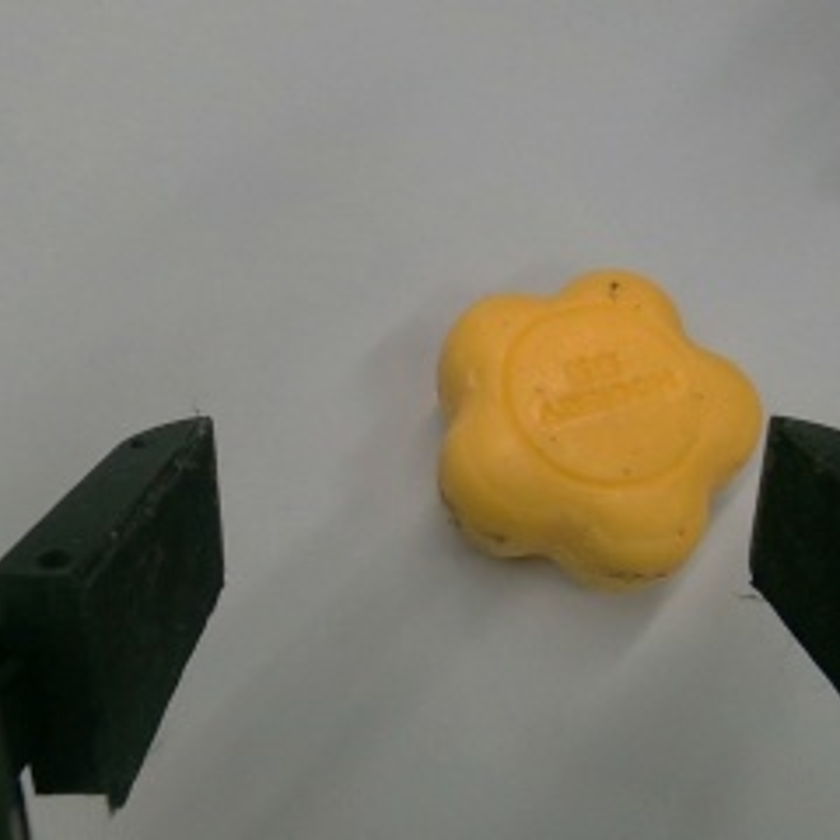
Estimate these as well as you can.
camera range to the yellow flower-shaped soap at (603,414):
13.7 centimeters
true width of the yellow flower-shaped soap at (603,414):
5.7 centimeters
